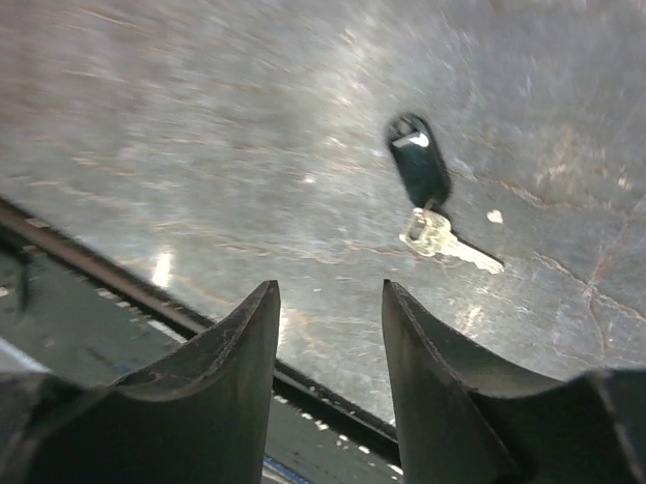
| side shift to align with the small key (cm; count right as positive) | 5.0 |
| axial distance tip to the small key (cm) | 6.7 |
